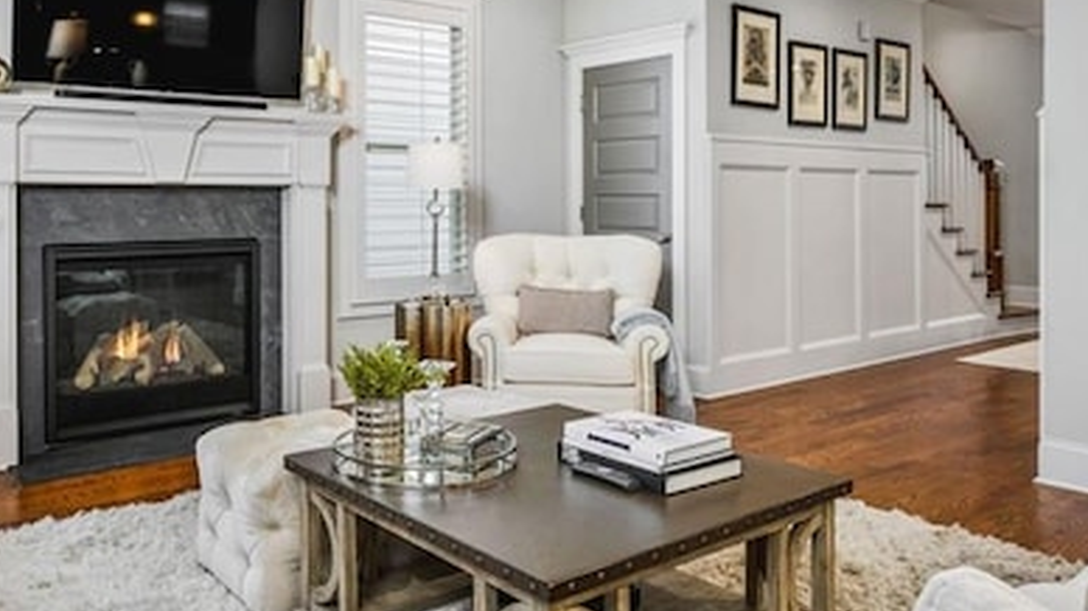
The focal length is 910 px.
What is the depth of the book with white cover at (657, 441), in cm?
215.2
